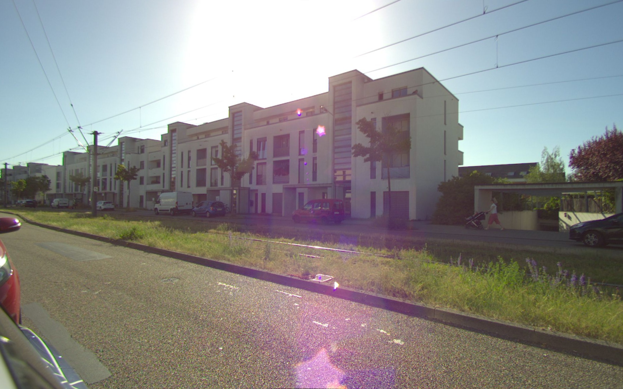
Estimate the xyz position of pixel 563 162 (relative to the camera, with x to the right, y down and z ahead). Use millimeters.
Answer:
(38372, -4442, 48406)

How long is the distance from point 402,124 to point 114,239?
23.7m

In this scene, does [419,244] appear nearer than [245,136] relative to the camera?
Yes

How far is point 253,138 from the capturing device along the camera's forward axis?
37931 mm

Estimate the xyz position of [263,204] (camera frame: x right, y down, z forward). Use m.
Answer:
(-4.89, 1.26, 36.72)

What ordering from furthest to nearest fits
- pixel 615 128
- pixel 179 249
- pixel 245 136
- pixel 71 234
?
pixel 245 136 → pixel 615 128 → pixel 71 234 → pixel 179 249

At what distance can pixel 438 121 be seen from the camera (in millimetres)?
29938

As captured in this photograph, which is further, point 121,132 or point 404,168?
point 121,132

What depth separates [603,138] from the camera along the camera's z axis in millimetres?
25483

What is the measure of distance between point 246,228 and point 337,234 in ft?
18.8

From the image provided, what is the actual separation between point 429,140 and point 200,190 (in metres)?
30.7

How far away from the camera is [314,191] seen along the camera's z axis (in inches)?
1316

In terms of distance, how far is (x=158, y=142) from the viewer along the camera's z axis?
198 ft

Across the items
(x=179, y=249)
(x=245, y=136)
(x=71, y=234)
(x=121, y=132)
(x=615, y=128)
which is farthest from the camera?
(x=245, y=136)

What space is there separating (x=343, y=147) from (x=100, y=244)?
898 inches

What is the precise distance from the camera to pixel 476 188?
79.9ft

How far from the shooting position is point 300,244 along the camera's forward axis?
11.5 m

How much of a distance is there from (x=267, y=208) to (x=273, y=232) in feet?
68.8

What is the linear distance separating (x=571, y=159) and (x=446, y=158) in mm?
9589

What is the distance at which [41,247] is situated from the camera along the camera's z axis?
9915 mm

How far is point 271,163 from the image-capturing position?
35940 mm

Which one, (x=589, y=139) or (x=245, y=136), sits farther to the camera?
(x=245, y=136)

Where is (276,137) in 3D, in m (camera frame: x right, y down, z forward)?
(-3.25, -6.02, 35.59)
